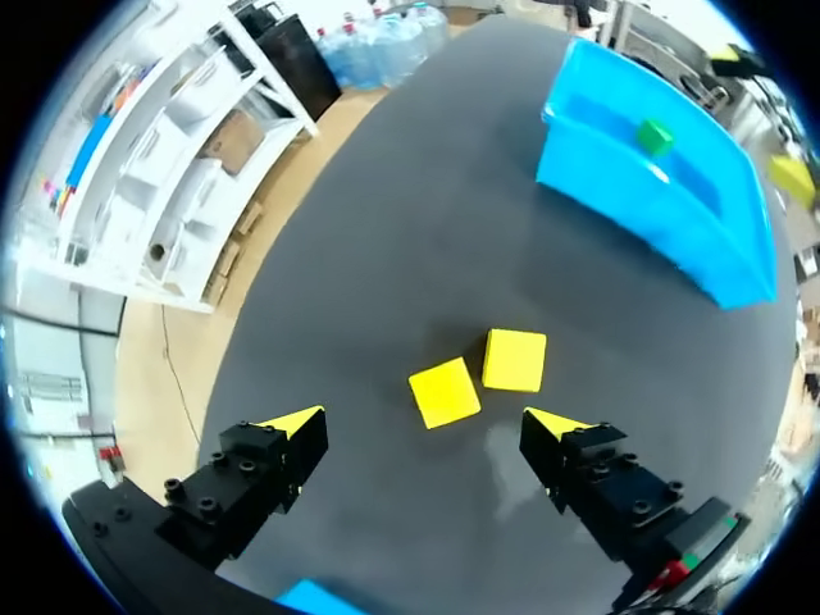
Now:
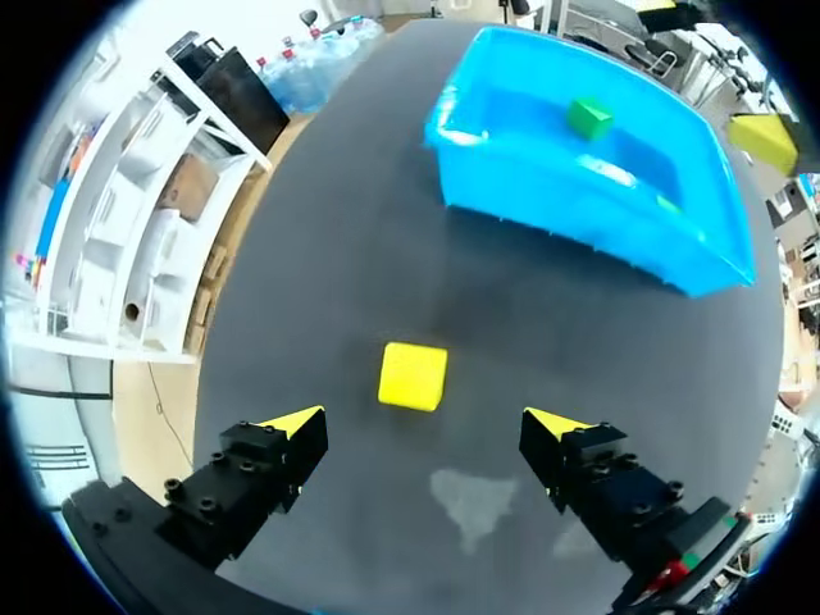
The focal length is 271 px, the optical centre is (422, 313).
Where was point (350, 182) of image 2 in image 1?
[441, 143]
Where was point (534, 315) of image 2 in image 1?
[600, 292]
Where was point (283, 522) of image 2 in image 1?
hidden
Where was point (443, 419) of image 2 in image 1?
hidden
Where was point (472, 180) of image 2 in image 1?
[567, 161]
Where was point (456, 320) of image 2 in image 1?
[534, 283]
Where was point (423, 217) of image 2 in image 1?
[511, 187]
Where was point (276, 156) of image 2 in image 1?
[325, 125]
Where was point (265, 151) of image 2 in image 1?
[315, 119]
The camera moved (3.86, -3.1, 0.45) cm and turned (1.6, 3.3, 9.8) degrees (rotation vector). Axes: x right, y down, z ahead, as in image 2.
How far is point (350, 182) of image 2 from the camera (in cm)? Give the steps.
In image 1: (441, 143)
Lens distortion: too large to triangulate
Estimated depth ≈ 19.4 cm
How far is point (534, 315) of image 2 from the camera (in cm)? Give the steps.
In image 1: (600, 292)
Lens distortion: too large to triangulate
Estimated depth ≈ 15.9 cm
